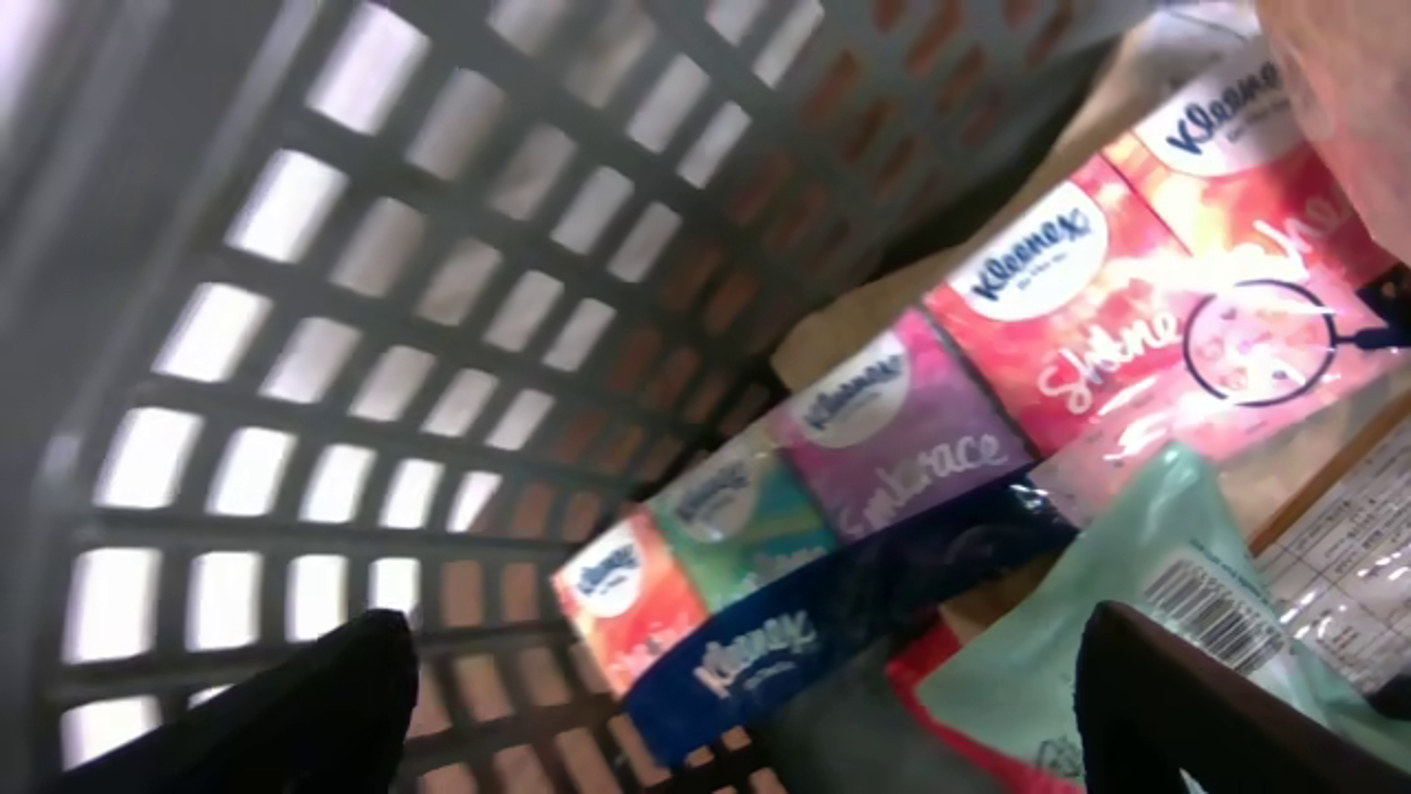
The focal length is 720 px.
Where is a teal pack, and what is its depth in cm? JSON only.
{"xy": [737, 514], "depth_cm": 20.6}
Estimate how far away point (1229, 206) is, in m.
0.15
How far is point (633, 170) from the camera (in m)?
0.20
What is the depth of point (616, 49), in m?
0.17
